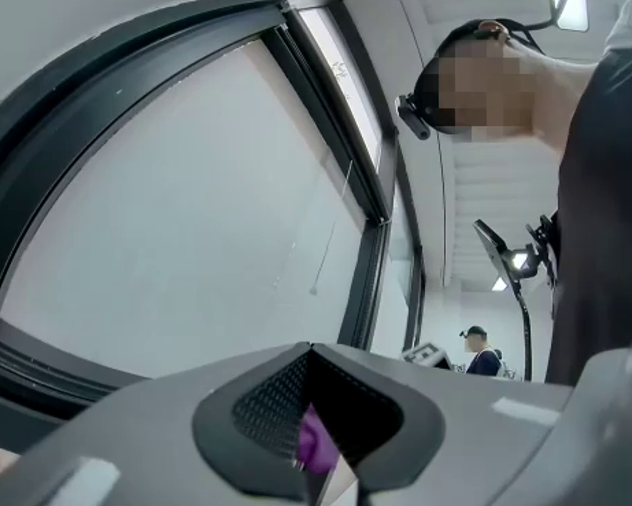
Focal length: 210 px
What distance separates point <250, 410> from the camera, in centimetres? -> 6.2 centimetres
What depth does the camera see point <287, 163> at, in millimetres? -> 497 millimetres
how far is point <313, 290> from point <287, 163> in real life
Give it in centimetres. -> 36.1 centimetres
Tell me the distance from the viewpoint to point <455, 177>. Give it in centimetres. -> 184.3 centimetres
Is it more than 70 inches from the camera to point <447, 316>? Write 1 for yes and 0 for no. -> 1
